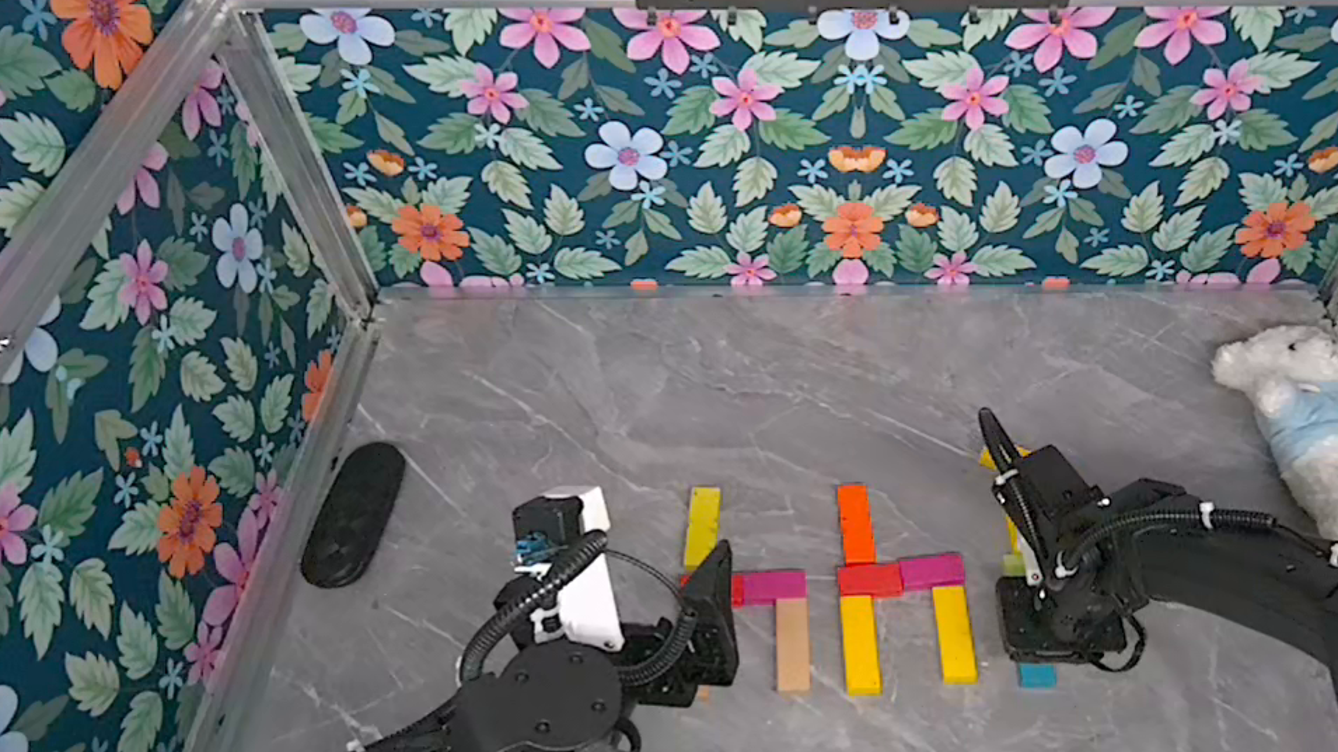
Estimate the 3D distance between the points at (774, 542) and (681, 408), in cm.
19.9
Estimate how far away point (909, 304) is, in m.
1.220
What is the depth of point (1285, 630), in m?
0.562
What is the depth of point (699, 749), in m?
0.891
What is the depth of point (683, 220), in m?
1.185
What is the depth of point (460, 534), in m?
1.025
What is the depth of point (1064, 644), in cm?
84.1
